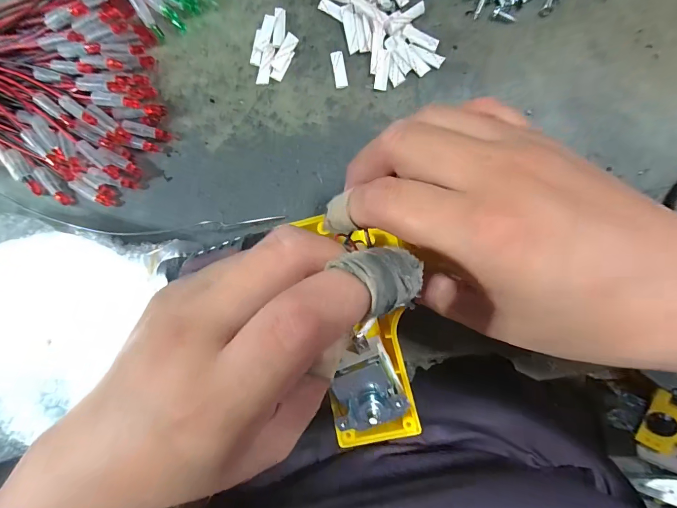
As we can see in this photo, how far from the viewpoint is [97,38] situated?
20.4 centimetres

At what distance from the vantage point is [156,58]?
0.698 feet

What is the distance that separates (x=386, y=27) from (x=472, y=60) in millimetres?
54

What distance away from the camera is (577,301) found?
0.111 m

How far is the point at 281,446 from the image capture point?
0.144 metres

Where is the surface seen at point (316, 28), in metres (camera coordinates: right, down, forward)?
(-0.013, -0.134, 0.212)

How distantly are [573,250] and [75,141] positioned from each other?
0.245m

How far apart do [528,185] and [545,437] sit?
0.217m

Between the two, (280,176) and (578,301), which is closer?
(578,301)

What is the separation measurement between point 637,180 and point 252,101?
224 millimetres

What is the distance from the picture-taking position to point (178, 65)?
0.699 ft

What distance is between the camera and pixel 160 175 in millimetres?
212

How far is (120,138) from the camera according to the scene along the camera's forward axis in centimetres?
20.5

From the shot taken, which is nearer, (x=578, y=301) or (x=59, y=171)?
(x=578, y=301)

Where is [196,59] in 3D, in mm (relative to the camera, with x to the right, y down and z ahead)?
(-85, -116, 213)

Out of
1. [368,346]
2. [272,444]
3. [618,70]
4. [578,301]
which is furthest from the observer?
[618,70]

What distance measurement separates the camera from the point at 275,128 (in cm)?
21.0

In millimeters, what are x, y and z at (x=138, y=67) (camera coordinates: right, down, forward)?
(-119, -112, 212)

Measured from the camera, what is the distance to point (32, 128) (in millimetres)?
200

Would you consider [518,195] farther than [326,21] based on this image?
No

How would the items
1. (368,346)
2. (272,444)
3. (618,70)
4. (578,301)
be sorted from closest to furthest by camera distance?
(578,301) → (272,444) → (368,346) → (618,70)

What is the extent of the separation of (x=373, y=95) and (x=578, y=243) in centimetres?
14.6

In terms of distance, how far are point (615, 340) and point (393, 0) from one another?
0.678 ft
